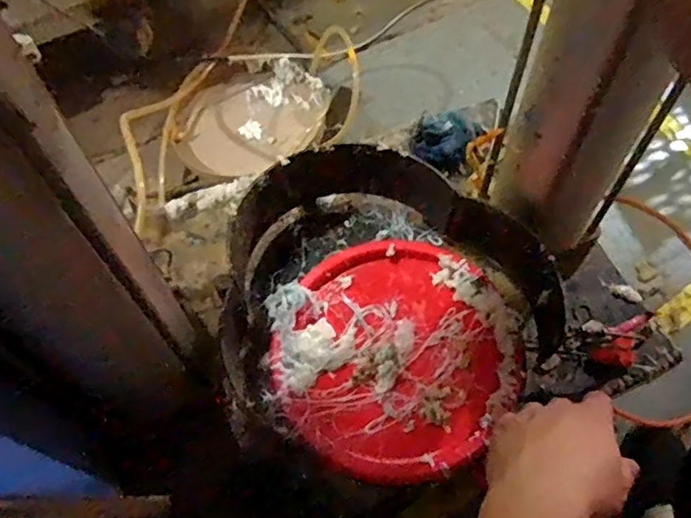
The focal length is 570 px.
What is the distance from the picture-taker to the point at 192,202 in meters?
0.850

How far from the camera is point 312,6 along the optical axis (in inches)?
53.82

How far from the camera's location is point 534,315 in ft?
2.310

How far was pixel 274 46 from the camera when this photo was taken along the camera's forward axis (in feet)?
4.356

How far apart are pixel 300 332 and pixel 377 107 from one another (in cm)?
67.1

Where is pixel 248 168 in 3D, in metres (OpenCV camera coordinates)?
(-0.171, -0.161, 1.094)

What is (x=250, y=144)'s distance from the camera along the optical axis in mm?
1119

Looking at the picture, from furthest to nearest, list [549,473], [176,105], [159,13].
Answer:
[159,13] → [176,105] → [549,473]

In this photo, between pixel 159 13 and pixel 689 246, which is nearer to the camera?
pixel 689 246

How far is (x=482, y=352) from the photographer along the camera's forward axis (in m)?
0.687

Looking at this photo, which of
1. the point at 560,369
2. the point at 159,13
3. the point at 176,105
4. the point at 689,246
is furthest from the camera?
the point at 159,13

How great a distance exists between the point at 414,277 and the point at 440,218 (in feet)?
0.310

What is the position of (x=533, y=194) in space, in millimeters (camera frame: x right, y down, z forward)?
(217, -72, 651)

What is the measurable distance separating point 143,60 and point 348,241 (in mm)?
706

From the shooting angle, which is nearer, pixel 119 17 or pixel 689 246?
pixel 689 246

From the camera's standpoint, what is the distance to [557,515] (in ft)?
1.036

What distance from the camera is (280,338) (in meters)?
0.701

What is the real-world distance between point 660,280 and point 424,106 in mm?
598

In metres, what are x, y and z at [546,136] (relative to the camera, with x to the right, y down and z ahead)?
(0.215, -0.128, 0.607)

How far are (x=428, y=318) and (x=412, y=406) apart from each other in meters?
0.116

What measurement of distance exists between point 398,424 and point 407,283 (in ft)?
0.612

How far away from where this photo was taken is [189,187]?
1096 millimetres
